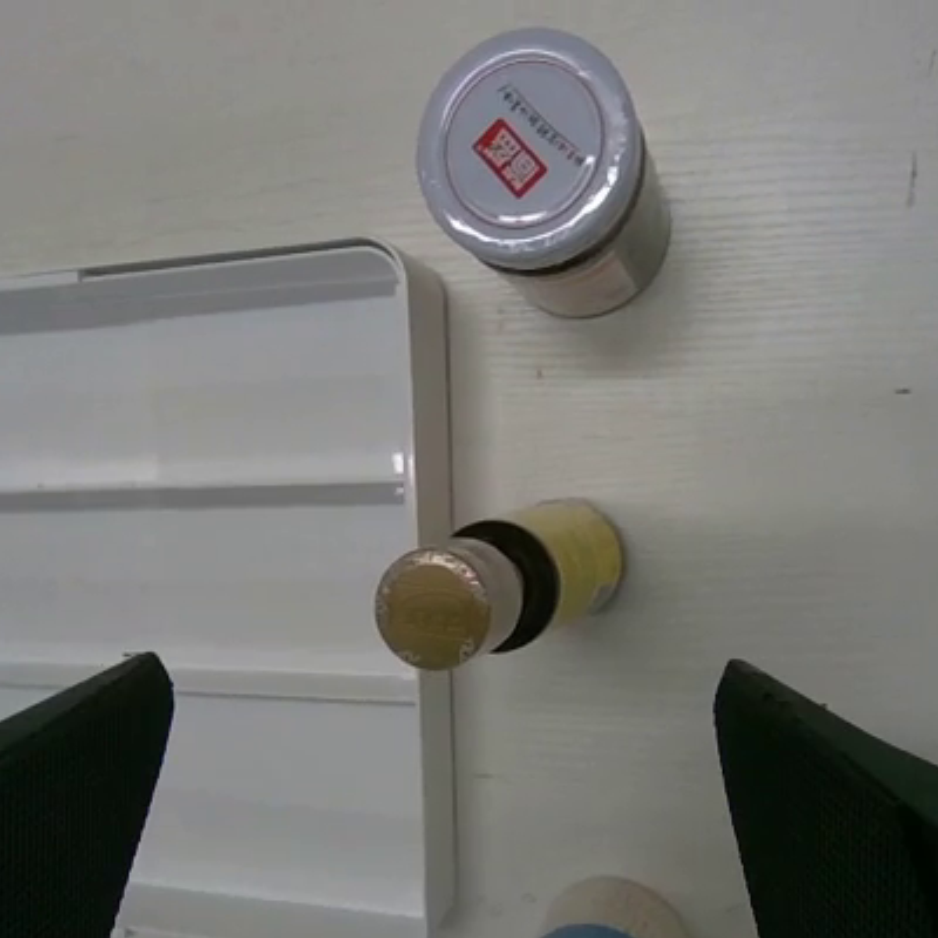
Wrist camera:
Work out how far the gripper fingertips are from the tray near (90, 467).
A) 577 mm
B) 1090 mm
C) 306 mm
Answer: C)
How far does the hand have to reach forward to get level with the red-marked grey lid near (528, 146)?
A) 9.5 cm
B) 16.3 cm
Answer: B)
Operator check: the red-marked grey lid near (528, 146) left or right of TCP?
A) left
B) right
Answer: B)
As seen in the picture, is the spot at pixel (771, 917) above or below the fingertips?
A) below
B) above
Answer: A)
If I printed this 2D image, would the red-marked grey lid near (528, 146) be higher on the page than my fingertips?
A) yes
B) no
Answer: A)
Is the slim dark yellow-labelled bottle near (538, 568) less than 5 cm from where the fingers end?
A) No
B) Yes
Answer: A)
